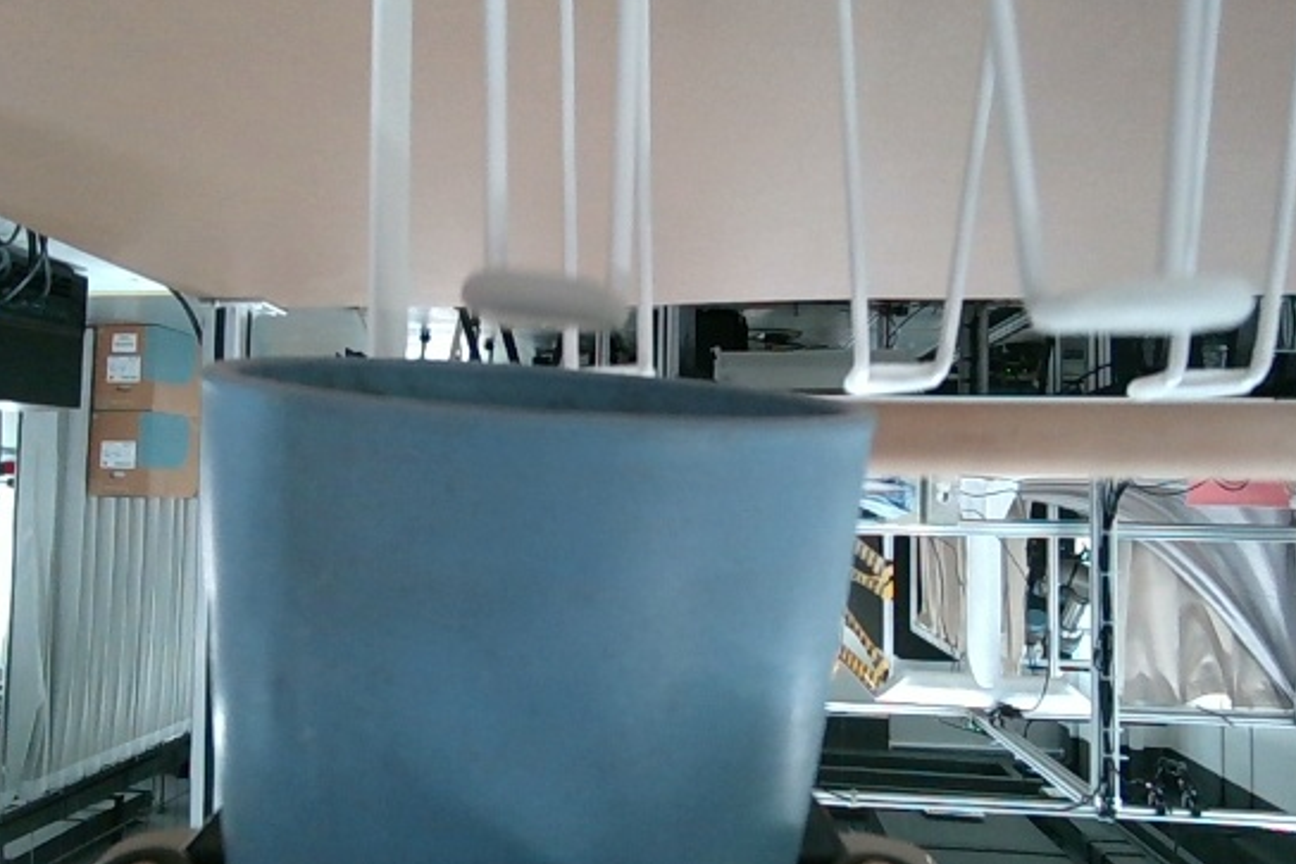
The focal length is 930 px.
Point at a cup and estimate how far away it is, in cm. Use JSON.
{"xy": [525, 681], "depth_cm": 8.7}
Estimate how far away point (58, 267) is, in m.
0.785
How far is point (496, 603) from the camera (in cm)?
8.5
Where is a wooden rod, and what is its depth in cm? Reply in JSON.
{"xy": [1108, 436], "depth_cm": 15.3}
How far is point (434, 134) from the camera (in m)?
0.468
